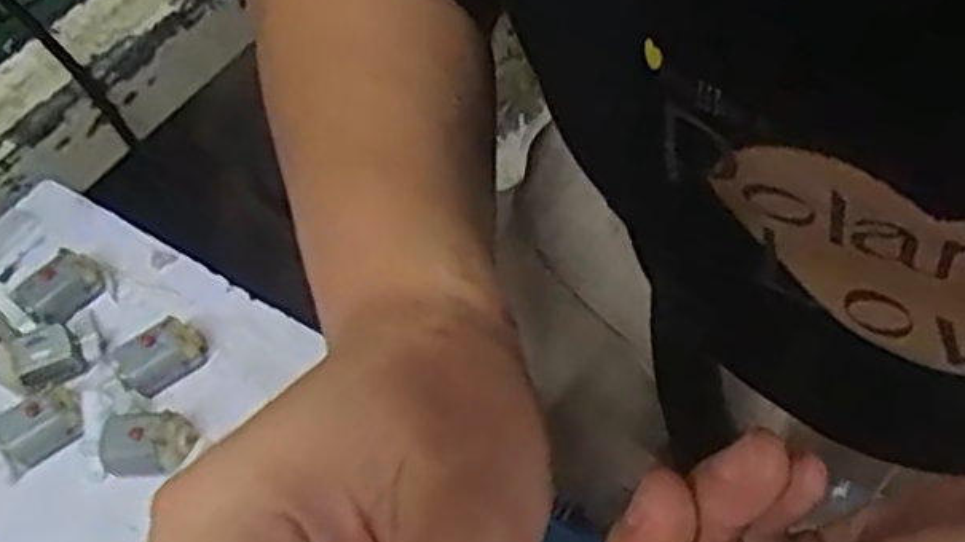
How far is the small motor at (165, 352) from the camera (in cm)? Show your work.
Edge pixels: (120, 381), (200, 332)
Actual span ≈ 3.3 cm
Span in pixels = √((200 - 120)² + (381 - 332)²) = 94 px
Focal length ≈ 1020 px
Depth = focal length × actual span / span in pixels = 1020 × 3.3 / 94 = 35.8 cm
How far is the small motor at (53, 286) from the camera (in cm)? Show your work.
Edge pixels: (28, 315), (95, 259)
Actual span ≈ 3.3 cm
Span in pixels = √((95 - 28)² + (315 - 259)²) = 87 px
Depth = focal length × actual span / span in pixels = 1020 × 3.3 / 87 = 38.7 cm
